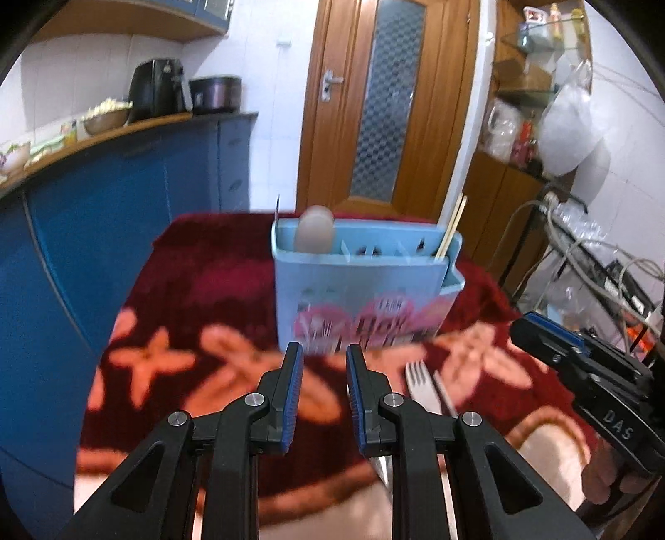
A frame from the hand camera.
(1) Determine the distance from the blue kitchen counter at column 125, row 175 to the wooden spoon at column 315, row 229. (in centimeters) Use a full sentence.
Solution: A string stretched from the blue kitchen counter at column 125, row 175 to the wooden spoon at column 315, row 229 would measure 62.3 centimeters.
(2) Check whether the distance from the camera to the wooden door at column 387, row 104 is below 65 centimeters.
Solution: no
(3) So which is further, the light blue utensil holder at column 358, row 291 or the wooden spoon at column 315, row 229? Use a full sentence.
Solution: Of the light blue utensil holder at column 358, row 291 and the wooden spoon at column 315, row 229, the one with the larger depth is the light blue utensil holder.
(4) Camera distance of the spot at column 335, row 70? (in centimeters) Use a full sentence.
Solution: The spot at column 335, row 70 sits 97.7 centimeters from the camera.
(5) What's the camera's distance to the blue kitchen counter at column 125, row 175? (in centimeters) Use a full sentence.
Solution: The z-distance from the camera to the blue kitchen counter at column 125, row 175 is 45.4 centimeters.
